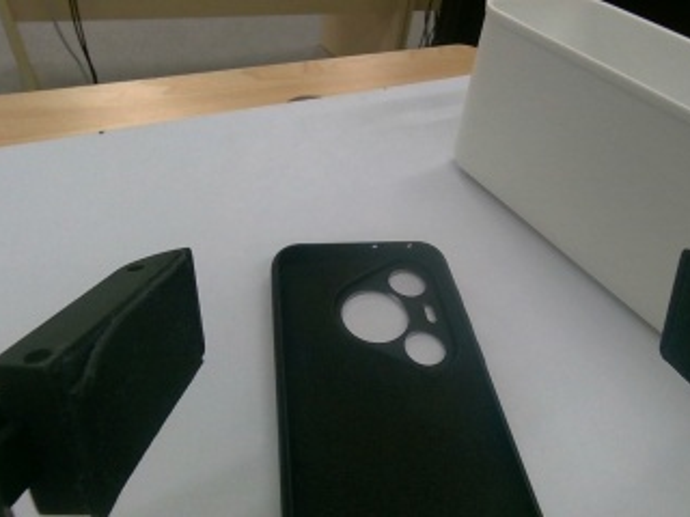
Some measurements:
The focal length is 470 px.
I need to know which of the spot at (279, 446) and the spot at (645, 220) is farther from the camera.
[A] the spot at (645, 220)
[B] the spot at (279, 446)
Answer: [A] the spot at (645, 220)
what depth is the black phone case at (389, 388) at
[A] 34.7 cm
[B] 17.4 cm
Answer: [B] 17.4 cm
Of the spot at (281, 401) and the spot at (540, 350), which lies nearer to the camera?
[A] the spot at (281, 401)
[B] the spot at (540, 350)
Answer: [A] the spot at (281, 401)
